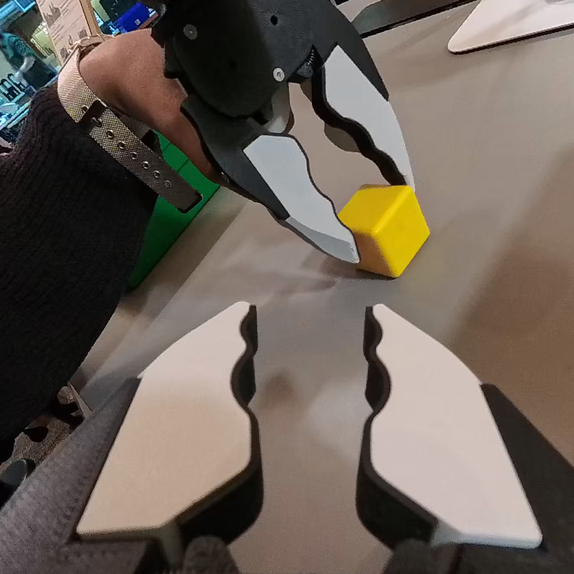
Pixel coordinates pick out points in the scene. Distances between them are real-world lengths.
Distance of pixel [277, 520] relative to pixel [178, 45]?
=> 22.7 centimetres
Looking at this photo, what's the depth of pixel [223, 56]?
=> 20.2 centimetres
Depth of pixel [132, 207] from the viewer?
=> 30.0 centimetres
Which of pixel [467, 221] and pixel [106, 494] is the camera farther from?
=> pixel [467, 221]
